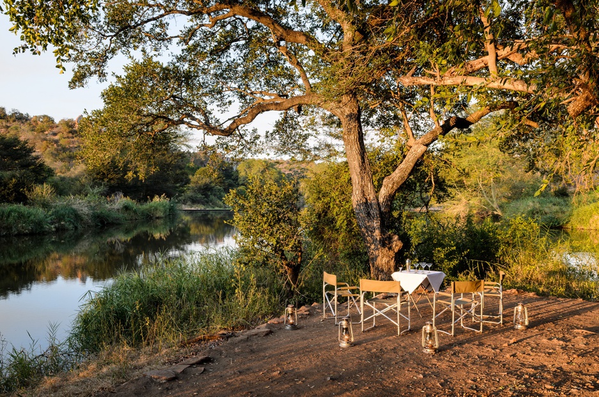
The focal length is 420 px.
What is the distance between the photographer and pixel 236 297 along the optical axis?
715cm

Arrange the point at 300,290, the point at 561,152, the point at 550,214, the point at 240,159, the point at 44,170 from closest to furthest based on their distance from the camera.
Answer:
the point at 561,152 → the point at 300,290 → the point at 240,159 → the point at 550,214 → the point at 44,170

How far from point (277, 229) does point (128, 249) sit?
1221cm

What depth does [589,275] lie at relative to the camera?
8.59 m

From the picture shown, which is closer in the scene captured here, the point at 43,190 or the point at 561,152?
the point at 561,152

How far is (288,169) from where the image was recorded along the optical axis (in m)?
13.8

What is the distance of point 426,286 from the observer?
6.31m

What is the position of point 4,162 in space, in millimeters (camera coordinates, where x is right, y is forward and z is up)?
(-19567, 27578, 2419)

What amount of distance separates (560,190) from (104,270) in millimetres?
24154

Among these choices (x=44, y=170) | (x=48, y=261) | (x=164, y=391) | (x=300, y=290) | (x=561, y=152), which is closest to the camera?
(x=164, y=391)

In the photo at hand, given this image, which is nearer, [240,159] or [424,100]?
[424,100]

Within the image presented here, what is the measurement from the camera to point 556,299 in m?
7.04

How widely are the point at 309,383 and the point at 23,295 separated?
968cm

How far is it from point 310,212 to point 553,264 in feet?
17.1

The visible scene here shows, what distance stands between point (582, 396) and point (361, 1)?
22.5 ft

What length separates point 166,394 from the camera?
359 centimetres

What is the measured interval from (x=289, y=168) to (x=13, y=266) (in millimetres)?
9586

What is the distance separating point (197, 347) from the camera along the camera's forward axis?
5.11m

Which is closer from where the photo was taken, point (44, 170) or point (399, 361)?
point (399, 361)

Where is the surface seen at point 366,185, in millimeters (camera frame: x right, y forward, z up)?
(1302, 8055, 248)

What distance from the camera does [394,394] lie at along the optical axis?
336cm

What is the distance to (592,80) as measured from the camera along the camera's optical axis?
388 centimetres

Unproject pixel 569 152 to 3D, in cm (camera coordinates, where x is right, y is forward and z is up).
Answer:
(289, 445, 49)
